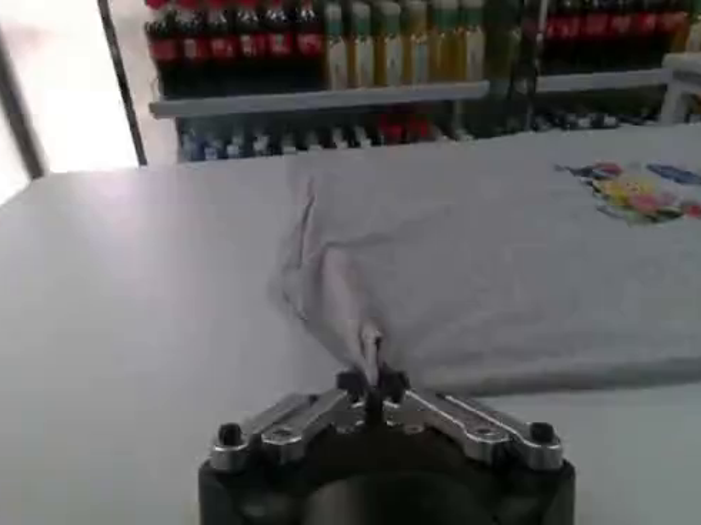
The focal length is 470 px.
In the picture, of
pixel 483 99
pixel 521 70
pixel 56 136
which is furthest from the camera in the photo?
pixel 56 136

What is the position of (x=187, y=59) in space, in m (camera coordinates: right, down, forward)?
(-0.403, -0.502, 1.159)

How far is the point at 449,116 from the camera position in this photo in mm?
1335

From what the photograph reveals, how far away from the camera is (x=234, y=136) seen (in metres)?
1.283

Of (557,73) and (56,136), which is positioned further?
(56,136)

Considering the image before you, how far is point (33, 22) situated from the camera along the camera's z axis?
1.624 m

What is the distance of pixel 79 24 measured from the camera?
164.1cm

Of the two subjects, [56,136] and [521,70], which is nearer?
[521,70]

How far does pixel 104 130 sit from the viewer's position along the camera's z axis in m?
1.840

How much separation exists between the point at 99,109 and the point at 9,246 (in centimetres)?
171.2

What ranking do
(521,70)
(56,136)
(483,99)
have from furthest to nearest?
(56,136) → (483,99) → (521,70)

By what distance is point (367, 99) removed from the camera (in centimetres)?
123.7

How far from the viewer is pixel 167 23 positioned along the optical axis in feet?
3.671

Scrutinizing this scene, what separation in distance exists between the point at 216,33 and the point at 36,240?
961mm

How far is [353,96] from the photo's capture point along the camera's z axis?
1.229 meters

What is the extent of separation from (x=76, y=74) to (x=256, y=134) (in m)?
0.943

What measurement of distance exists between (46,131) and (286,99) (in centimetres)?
119.4

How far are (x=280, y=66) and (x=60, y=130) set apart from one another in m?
1.151

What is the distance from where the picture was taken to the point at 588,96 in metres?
1.358

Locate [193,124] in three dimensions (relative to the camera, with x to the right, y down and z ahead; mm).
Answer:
(-430, -376, 1283)

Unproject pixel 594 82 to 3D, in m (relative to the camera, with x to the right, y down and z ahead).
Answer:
(0.669, -0.495, 1.300)

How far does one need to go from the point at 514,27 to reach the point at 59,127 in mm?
1673
